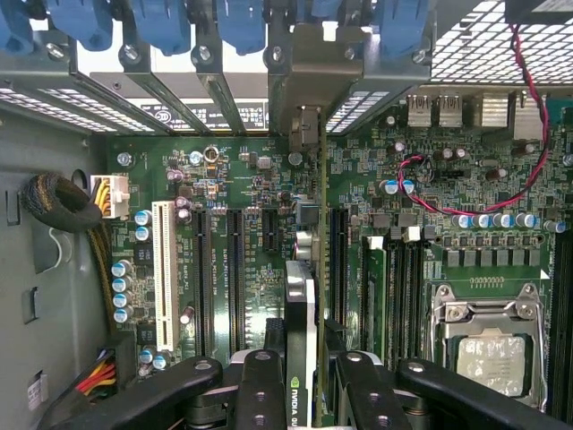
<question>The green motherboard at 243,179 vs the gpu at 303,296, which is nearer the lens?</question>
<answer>the gpu</answer>
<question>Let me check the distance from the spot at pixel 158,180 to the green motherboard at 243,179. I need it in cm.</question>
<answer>5.0 cm</answer>
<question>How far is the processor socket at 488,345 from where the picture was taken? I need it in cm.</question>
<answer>21.7 cm</answer>
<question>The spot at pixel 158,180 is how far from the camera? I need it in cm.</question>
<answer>20.8 cm</answer>
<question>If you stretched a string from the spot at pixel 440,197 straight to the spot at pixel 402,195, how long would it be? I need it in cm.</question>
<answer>2.4 cm</answer>
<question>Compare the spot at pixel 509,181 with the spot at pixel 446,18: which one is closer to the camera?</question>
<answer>the spot at pixel 446,18</answer>
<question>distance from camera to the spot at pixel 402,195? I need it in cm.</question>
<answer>21.4 cm</answer>
